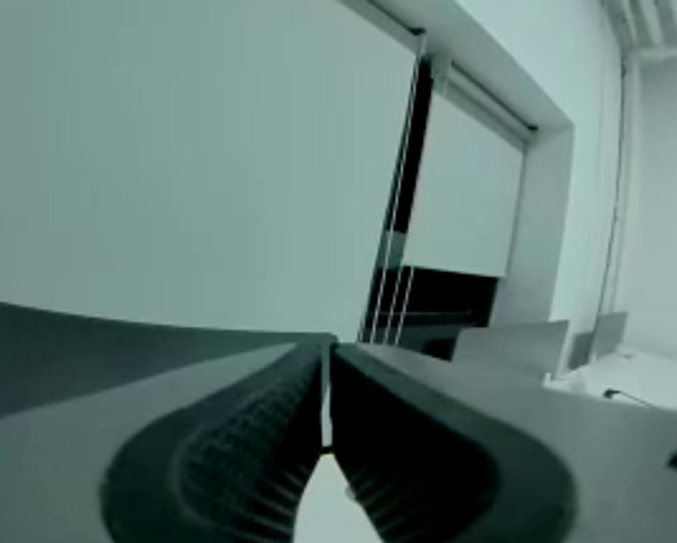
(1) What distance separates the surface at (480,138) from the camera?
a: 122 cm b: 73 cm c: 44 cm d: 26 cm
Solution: a: 122 cm
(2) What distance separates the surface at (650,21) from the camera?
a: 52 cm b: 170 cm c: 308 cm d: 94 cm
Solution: b: 170 cm
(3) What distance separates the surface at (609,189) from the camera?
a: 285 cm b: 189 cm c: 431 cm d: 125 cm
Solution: b: 189 cm
